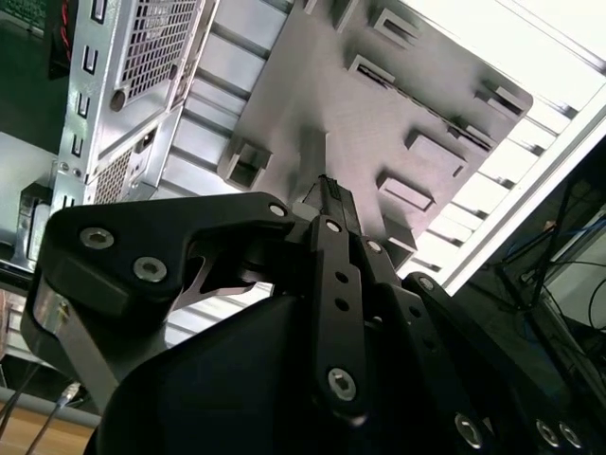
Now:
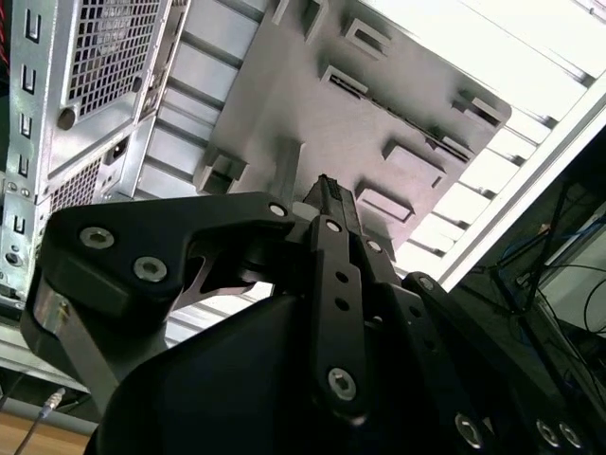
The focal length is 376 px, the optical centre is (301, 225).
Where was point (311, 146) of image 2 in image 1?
[335, 136]
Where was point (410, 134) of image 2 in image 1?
[433, 123]
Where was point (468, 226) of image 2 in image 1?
[486, 215]
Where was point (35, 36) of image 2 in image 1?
[100, 17]
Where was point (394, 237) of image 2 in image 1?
[414, 227]
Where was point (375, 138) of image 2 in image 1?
[398, 128]
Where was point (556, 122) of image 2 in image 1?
[576, 112]
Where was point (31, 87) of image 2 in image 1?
[92, 67]
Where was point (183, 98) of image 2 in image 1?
[210, 88]
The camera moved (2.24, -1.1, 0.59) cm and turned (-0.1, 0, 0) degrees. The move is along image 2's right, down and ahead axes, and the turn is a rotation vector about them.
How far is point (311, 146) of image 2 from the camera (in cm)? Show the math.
Match in image 1: (335, 136)
Lens distortion: small
Without the rotation = (335, 136) rotated by (0.1, 0, 0) degrees = (335, 135)
Parallax in x = 335 - 311 = 24 px
Pixels from centre = 335 - 301 = 34 px
Depth = (focal length * move right - pixels from centre * move ahead) / parallax = (376 * 2.24 - 34 * 0.59) / 24 = (842.24 - 20.06) / 24 = 822.18 / 24 = 34.3 cm
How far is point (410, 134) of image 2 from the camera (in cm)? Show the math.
Match in image 1: (433, 123)
Lens distortion: small
Without the rotation = (433, 123) rotated by (0.1, 0, 0) degrees = (433, 122)
Parallax in x = 433 - 410 = 23 px
Pixels from centre = 433 - 301 = 132 px
Depth = (focal length * move right - pixels from centre * move ahead) / parallax = (376 * 2.24 - 132 * 0.59) / 23 = (842.24 - 77.88) / 23 = 764.36 / 23 = 33.2 cm
